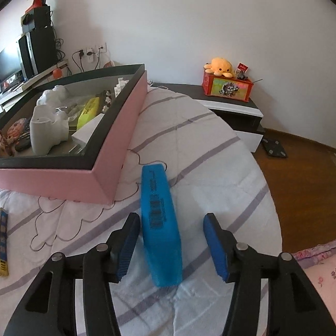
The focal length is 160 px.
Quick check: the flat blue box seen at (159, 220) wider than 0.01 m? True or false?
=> True.
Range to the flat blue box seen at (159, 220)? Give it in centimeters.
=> About 10.5 cm.
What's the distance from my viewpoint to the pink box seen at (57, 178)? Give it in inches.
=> About 4.0 in.
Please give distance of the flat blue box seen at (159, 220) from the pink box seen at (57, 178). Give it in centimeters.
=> About 8.6 cm.
